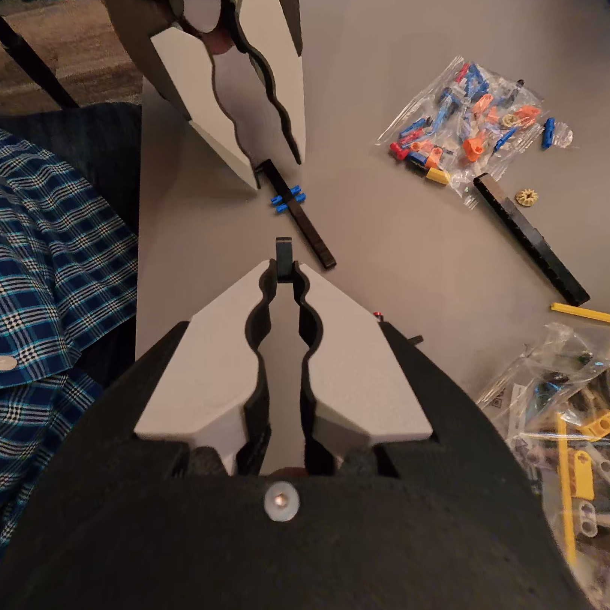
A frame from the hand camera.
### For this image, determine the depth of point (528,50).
25.2 cm

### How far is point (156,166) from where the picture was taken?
24.1 cm

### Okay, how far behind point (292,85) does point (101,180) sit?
6.8 cm

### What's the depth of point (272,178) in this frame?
22.7 cm

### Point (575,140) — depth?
23.0 cm

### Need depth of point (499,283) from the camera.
20.6 cm

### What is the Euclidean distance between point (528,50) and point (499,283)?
20.8 cm

